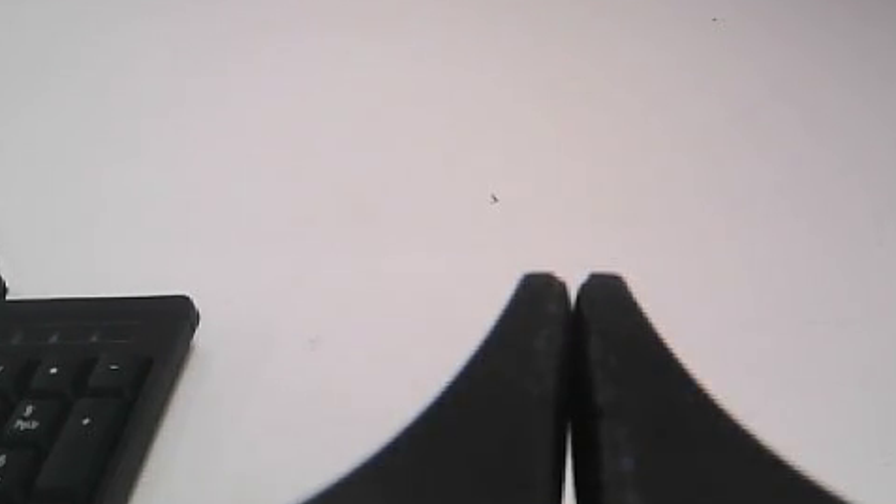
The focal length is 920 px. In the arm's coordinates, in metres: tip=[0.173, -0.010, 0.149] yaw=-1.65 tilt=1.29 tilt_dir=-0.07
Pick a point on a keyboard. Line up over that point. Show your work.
Keyboard: pixel (46, 441)
Where the gripper would land: below the picture
Gap right in the picture: about -0.170 m
Gap up in the picture: about 0.107 m
Picture right, in the arm's axes = (cos(yaw), sin(yaw)) = (cos(-1.65), sin(-1.65)) = (-0.079, -0.997)
Picture up, in the arm's axes = (-sin(yaw), cos(yaw)) = (0.997, -0.079)
Move = gap right * picture right + gap up * picture up = -0.170 * (-0.079, -0.997) + 0.107 * (0.997, -0.079) = (0.120, 0.161) m
New position = tip + move = (0.173, -0.010) + (0.120, 0.161) = (0.293, 0.151) m
Length of the move = sqrt(0.120^2 + 0.161^2) = 0.201 m
Lined up before the move (within 0.02 m)? 0.201 >= 0.02, so no
